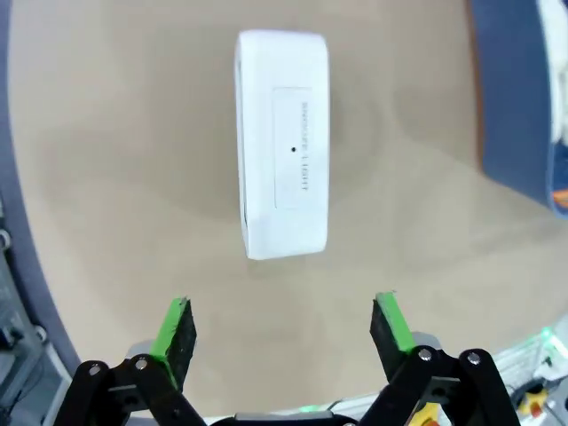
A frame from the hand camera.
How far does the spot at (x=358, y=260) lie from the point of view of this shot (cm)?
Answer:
27.9 cm.
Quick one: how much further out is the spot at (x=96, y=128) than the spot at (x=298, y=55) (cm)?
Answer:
5.7 cm.
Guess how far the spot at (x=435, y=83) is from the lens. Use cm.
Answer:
24.0 cm.
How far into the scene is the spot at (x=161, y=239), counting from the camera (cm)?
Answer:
24.7 cm.
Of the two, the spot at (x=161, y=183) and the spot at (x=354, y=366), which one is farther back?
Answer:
The spot at (x=354, y=366).
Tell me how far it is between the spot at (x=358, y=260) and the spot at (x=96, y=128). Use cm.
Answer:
24.6 cm.
